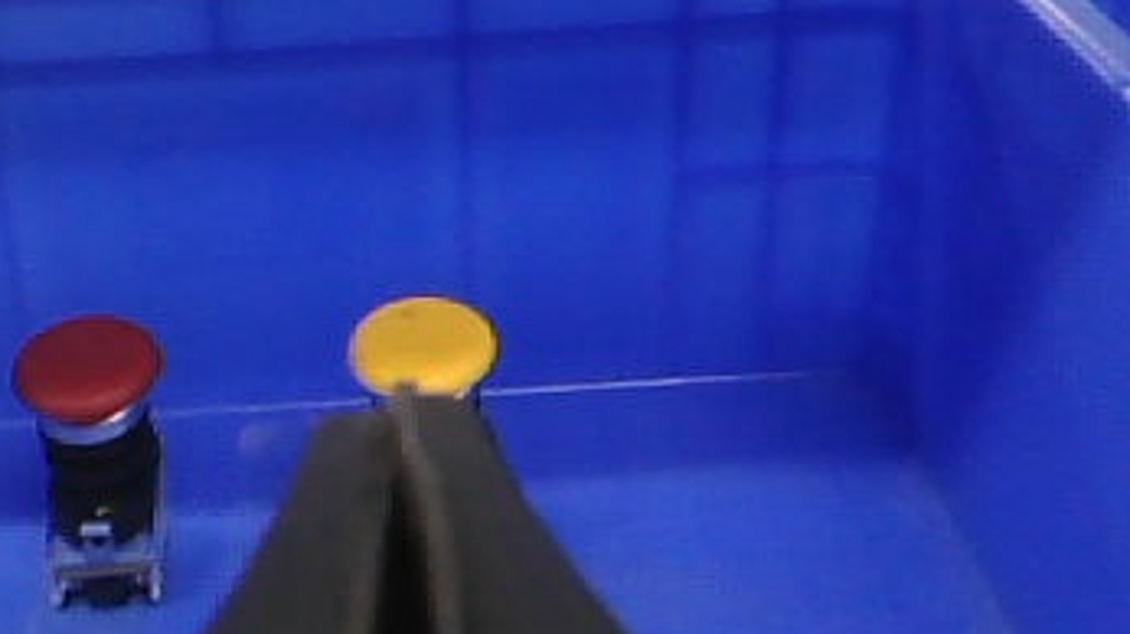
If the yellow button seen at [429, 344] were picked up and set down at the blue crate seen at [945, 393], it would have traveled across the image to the right.
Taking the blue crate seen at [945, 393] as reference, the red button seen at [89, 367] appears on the left side in the photo.
